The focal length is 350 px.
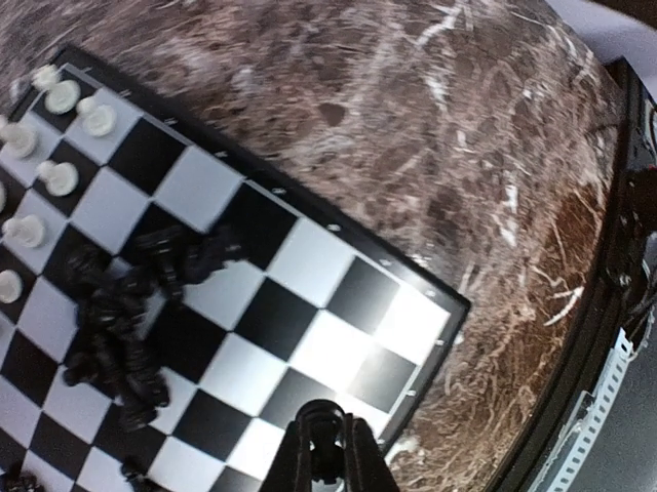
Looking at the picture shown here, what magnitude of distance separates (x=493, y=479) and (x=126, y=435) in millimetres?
252

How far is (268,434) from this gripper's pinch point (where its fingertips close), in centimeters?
8.0

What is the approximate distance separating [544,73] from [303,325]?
29.2 cm

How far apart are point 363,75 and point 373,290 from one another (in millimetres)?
130

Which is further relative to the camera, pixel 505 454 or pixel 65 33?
pixel 505 454

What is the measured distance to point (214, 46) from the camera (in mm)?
178

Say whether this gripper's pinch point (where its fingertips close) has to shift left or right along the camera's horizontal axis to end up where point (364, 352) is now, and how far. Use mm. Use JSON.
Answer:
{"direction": "right", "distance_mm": 20}

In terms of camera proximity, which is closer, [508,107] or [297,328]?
[297,328]

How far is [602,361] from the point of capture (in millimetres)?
240

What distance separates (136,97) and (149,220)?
65mm

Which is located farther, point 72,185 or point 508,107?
point 508,107

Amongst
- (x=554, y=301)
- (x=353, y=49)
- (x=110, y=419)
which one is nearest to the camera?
(x=110, y=419)

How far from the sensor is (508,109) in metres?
0.225

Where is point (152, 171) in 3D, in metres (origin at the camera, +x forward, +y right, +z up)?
(0.152, -0.079, 0.036)

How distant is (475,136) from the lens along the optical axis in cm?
21.5

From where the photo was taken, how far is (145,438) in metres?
0.142

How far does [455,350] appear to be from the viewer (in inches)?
7.93

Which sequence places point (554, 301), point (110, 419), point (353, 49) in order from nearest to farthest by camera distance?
point (110, 419) → point (353, 49) → point (554, 301)

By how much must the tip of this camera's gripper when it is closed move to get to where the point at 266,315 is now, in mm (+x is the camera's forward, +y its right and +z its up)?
(68, -27, 22)

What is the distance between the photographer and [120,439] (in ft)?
0.454

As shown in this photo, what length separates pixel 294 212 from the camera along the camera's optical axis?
0.167 m

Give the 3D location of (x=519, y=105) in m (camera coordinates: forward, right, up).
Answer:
(0.229, 0.156, 0.111)

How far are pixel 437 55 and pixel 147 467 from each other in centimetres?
30.9

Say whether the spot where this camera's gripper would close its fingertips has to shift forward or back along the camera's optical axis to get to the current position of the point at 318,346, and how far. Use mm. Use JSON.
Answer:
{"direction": "forward", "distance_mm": 73}

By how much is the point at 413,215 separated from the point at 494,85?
131 millimetres

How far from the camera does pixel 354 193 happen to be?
0.629 ft

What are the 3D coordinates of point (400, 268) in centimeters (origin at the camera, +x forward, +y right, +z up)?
(17.8, 4.2, -1.1)
